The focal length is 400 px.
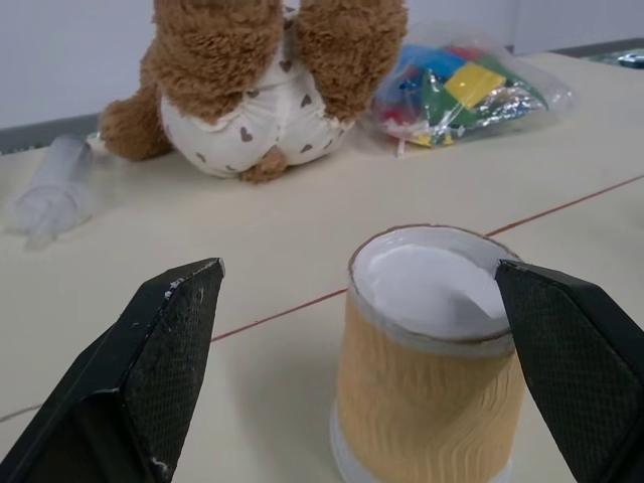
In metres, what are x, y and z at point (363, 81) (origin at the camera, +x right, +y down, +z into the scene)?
(0.031, -0.118, 0.289)

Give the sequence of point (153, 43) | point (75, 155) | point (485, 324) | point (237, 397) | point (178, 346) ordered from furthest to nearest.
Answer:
point (75, 155) → point (153, 43) → point (237, 397) → point (485, 324) → point (178, 346)

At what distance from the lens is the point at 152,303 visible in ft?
0.231

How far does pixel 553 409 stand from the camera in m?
0.076

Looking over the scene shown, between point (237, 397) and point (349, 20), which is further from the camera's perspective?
point (349, 20)

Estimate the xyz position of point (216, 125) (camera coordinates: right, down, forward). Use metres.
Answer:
(-0.074, -0.084, 0.282)

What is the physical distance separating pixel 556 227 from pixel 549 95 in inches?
7.61

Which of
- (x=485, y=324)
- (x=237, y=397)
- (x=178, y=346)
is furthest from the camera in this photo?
(x=237, y=397)

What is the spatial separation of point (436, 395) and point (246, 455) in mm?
88

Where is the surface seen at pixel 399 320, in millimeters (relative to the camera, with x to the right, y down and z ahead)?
(20, 20, 101)

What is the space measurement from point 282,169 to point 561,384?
27.9 cm

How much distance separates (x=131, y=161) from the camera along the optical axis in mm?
382

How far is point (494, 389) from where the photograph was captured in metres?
0.103

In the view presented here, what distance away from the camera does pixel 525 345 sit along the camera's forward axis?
3.39 inches

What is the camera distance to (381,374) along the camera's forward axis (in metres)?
0.108

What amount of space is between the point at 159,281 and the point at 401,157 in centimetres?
31.8

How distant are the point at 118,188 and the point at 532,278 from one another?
34.4cm

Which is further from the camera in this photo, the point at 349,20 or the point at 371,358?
the point at 349,20

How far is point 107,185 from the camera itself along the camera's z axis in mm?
346

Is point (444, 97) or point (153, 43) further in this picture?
point (444, 97)

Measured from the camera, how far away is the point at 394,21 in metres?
0.268

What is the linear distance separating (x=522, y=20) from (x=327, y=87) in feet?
2.543

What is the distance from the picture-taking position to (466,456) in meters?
0.113
